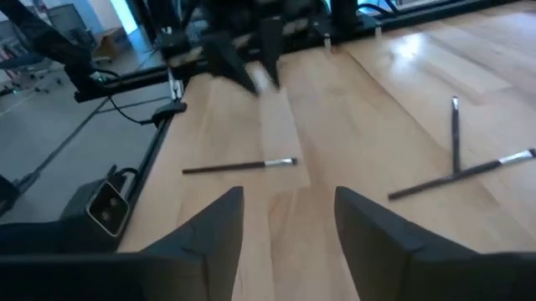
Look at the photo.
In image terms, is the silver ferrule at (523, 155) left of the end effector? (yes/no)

no

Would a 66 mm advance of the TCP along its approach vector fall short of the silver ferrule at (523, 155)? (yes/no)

yes

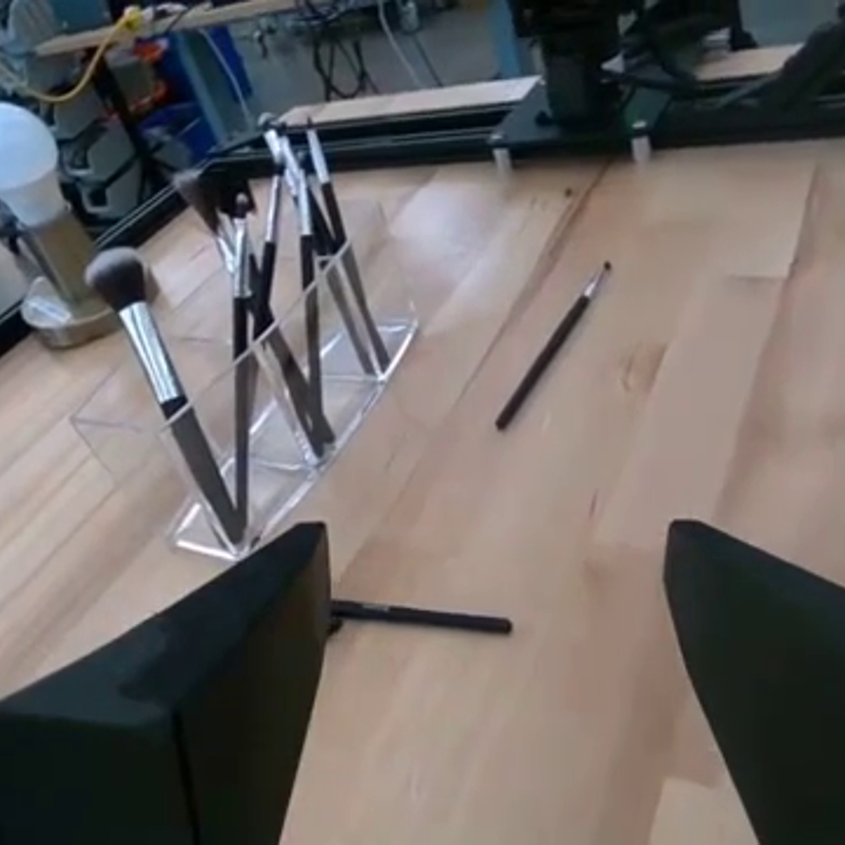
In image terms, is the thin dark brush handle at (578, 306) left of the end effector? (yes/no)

no

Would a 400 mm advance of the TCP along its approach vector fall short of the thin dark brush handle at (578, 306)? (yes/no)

no

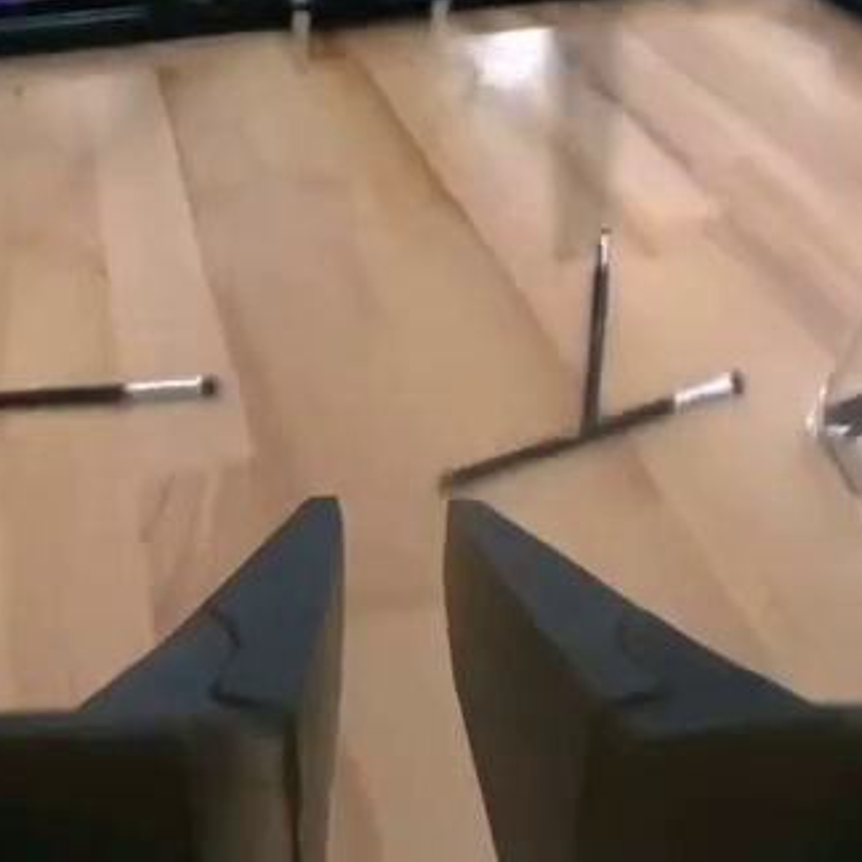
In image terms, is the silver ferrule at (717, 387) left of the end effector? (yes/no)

no

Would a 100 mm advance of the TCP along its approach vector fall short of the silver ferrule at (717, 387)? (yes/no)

yes

